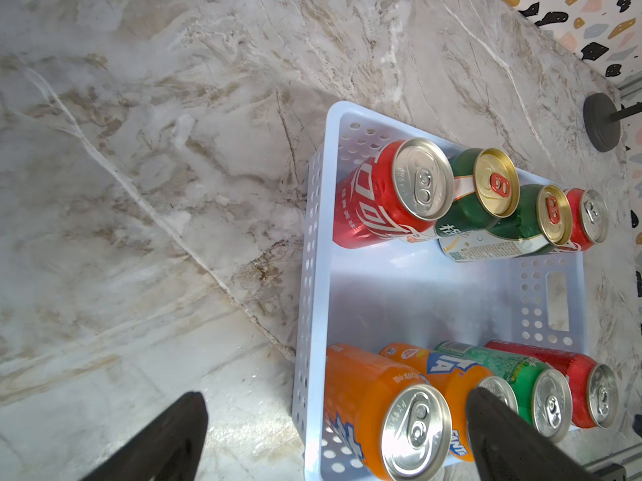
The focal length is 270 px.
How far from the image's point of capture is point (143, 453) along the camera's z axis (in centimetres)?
6.8

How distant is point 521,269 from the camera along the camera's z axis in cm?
34.9

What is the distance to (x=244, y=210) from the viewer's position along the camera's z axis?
0.808 ft

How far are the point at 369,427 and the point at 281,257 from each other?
148mm

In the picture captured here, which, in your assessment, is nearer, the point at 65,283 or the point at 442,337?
the point at 65,283

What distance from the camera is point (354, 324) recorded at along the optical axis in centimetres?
26.9

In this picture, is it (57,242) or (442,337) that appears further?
(442,337)

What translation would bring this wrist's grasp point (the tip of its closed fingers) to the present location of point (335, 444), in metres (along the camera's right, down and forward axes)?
(0.007, 0.094, 0.110)

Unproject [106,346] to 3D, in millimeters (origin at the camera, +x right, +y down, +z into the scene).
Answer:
(-152, 71, 198)

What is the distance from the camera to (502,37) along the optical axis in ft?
1.415

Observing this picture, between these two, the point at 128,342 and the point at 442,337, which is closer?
the point at 128,342

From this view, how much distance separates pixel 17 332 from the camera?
7.21 inches

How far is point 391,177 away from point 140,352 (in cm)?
21.6

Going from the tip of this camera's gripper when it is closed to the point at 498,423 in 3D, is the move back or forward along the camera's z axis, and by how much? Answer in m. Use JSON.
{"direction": "back", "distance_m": 0.022}

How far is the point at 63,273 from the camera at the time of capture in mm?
195

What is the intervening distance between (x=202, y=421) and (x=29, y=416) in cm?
17.6

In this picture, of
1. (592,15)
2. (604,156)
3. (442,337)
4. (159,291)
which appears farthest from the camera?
(604,156)

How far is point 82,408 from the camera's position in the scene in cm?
18.9

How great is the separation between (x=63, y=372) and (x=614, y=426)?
76.7 cm

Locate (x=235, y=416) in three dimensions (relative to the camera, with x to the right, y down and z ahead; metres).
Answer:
(-0.070, 0.136, 0.222)

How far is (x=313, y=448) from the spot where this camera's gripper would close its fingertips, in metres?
0.096

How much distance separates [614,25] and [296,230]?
0.725 meters

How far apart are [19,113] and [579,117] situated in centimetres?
78.0

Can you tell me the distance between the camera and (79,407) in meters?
0.189

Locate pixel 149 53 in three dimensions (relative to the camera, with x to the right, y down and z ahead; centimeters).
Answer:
(-13.9, -14.3, 23.4)

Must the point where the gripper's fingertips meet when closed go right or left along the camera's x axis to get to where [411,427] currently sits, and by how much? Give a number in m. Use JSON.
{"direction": "right", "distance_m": 0.049}

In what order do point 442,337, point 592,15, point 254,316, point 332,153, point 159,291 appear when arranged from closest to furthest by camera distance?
point 332,153 < point 159,291 < point 254,316 < point 442,337 < point 592,15
